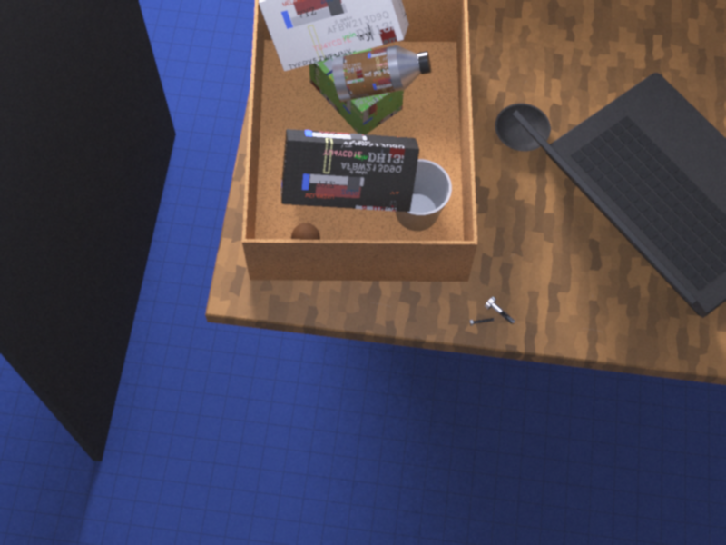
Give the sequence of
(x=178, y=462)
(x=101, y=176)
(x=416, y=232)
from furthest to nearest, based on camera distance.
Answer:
1. (x=178, y=462)
2. (x=101, y=176)
3. (x=416, y=232)

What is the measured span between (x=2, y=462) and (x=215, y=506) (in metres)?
0.47

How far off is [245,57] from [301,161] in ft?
4.75

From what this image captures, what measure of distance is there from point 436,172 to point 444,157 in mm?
89

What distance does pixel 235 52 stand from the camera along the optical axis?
9.076ft

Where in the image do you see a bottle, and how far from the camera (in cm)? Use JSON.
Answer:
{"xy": [377, 72], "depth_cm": 147.1}

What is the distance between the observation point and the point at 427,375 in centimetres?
242.2

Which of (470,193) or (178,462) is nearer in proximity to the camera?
(470,193)

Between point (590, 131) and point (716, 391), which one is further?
point (716, 391)

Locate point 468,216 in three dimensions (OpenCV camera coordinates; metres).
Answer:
(0.141, -0.075, 1.460)

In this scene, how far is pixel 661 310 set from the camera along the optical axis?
4.880 feet

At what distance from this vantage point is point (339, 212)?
1540mm

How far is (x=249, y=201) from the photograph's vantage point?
4.708ft

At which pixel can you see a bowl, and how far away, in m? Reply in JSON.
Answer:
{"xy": [515, 130], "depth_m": 1.596}

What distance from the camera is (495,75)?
1.64 metres

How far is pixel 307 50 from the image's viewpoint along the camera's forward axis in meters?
1.50

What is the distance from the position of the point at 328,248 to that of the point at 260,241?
88 millimetres

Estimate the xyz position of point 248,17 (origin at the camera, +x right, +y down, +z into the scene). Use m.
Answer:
(-0.295, -0.655, 2.810)

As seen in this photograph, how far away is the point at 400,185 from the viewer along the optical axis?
141.7 cm
